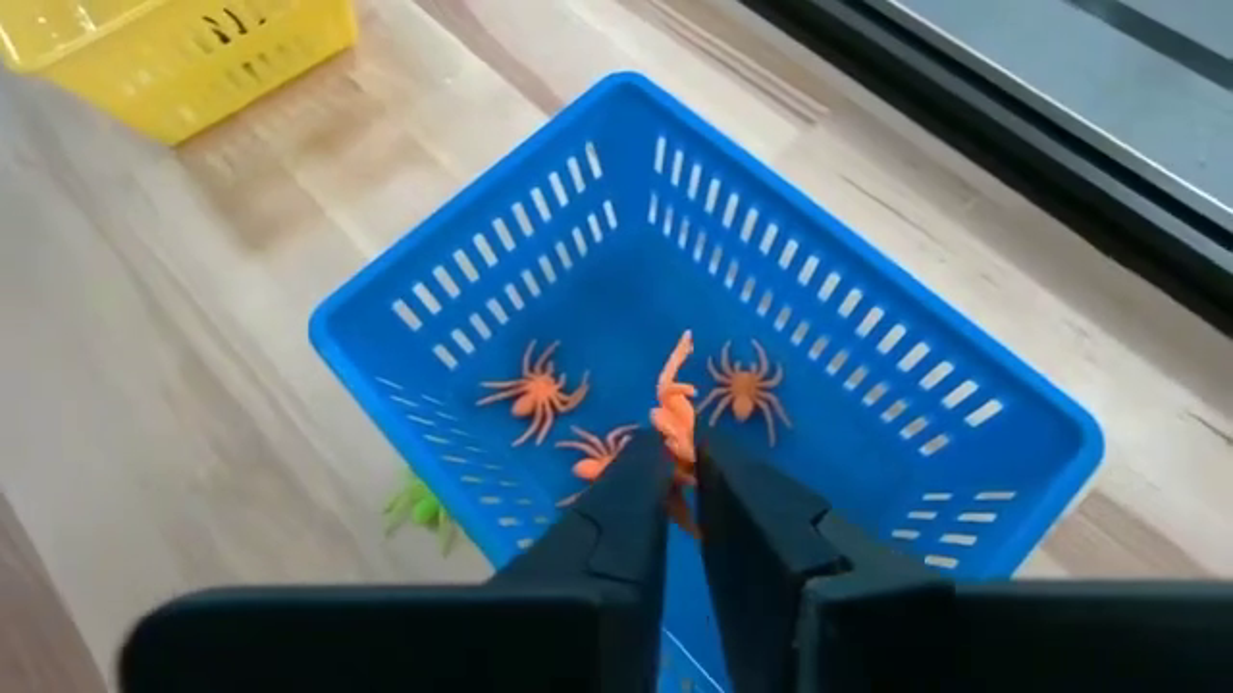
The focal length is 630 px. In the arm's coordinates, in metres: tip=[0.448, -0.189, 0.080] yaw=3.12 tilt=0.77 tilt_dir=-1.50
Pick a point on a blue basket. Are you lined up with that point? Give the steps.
Blue basket: pixel (1002, 480)
Spot straight below the gripper: (686, 524)
Error right in the image ≈ 0.075 m
Error up in the image ≈ 0.004 m
Image right, in the arm's axes = (cos(yaw), sin(yaw)) = (cos(3.12), sin(3.12)) = (-1.000, 0.022)
Image up, in the arm's axes = (-sin(yaw), cos(yaw)) = (-0.022, -1.000)
Move = error right × image right + error up × image up = 0.075 × (-1.000, 0.022) + 0.004 × (-0.022, -1.000) = (-0.075, -0.002) m
Goal = tip + move = (0.448, -0.189) + (-0.075, -0.002) = (0.373, -0.191) m
Distance to move = √((-0.075)² + (-0.002)²) = 0.075 m
Lined up (within 0.02 m)? 0.075 ≥ 0.02, so no
